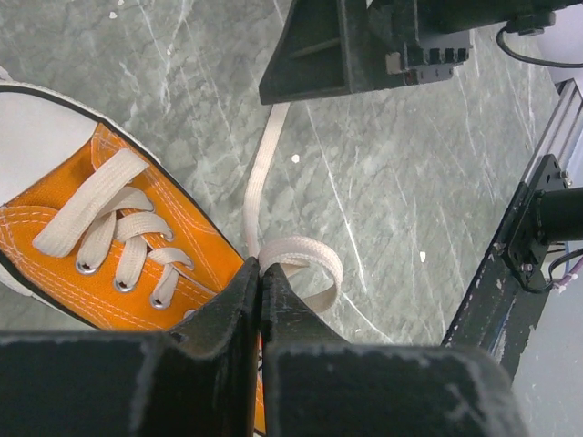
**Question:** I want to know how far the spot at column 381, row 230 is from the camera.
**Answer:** ~33.5cm.

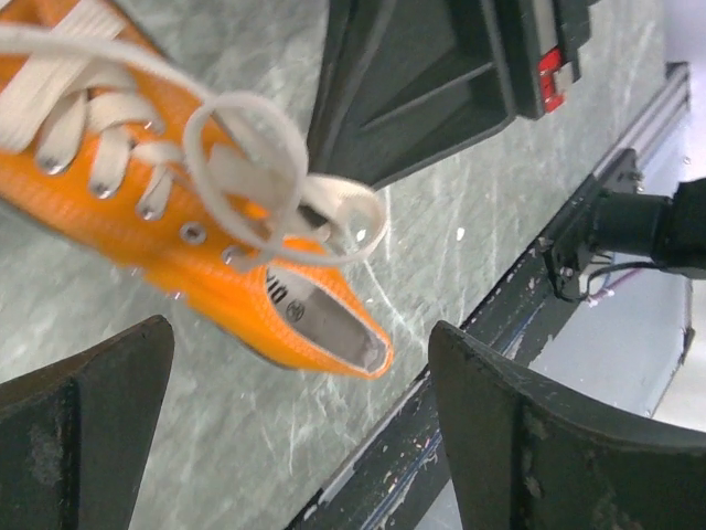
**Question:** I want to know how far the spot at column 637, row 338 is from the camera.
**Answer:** ~72.0cm.

